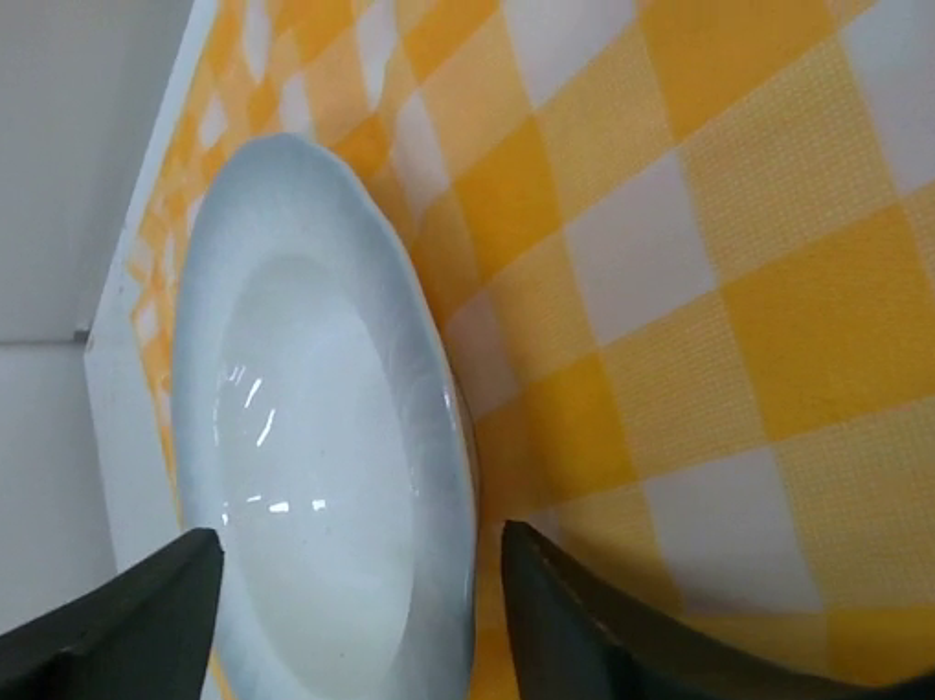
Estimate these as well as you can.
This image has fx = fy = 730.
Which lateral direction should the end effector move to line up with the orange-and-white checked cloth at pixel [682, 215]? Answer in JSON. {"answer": "right"}
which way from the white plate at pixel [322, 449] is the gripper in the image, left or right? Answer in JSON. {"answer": "right"}
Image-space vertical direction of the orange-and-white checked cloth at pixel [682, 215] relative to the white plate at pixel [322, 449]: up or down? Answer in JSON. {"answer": "up"}
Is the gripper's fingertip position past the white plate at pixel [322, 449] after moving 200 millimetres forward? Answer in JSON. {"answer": true}
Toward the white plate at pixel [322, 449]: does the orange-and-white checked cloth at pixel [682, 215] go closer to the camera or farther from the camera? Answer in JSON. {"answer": "farther"}
